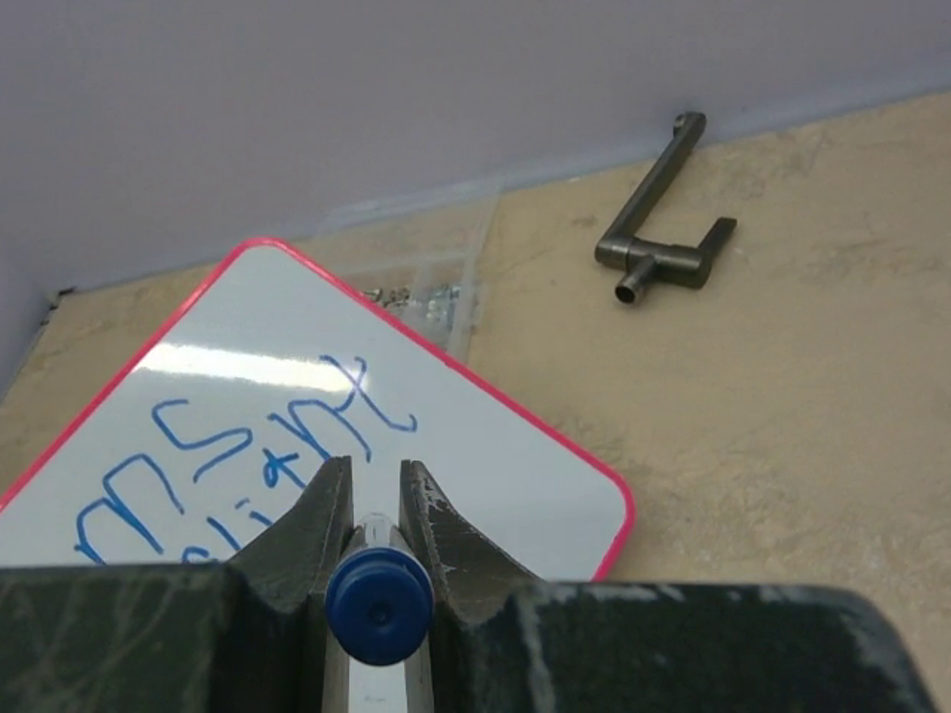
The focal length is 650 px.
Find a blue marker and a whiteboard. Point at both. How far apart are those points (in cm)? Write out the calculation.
Blue marker: at (378, 605), depth ≈ 7.7 cm
Whiteboard: at (281, 378), depth ≈ 38.7 cm
Gap across the image ≈ 6.6 cm
Depth gap = 38.7 − 7.7 = 31.0 cm
Straight-line distance = √(gap across the image² + depth gap²) = √(6.6² + 31.0²) = 31.7 cm
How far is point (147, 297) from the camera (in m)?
0.80
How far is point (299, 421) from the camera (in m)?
0.38
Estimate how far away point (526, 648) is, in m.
0.04
